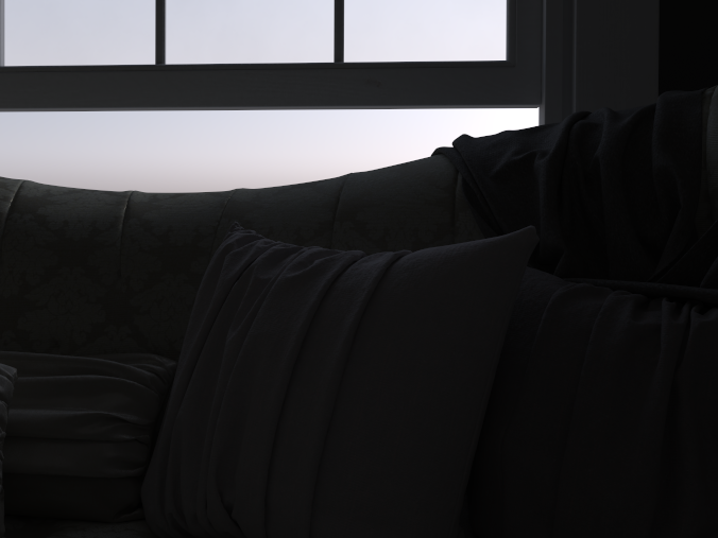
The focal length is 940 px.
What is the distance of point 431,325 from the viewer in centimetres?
118

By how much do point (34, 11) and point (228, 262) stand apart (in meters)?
1.20

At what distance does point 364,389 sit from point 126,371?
46 centimetres

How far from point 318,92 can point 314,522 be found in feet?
4.20

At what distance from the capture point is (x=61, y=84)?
2221mm

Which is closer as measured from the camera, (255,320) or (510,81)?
(255,320)

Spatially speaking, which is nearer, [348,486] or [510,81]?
[348,486]

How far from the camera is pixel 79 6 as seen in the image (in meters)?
2.24

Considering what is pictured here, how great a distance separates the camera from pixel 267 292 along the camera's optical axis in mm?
1302

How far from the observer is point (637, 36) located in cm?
206

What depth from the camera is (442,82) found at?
217cm

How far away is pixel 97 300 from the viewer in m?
1.57

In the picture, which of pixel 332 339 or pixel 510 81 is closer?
pixel 332 339

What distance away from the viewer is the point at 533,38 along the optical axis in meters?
2.16

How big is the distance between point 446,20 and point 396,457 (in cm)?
134

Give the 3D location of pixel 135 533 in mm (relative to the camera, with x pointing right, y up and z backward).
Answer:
(-315, -373, -1323)

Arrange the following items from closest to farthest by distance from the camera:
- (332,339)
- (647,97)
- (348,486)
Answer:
1. (348,486)
2. (332,339)
3. (647,97)

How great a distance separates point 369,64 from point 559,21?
44cm

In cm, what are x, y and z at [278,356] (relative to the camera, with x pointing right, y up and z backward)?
(-10, -11, -122)

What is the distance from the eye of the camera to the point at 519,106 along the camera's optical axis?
218 cm

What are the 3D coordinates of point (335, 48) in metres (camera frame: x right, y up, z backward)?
(-0.06, 0.52, -2.20)

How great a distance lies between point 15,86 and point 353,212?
42.6 inches

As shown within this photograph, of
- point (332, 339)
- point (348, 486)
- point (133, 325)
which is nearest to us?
point (348, 486)
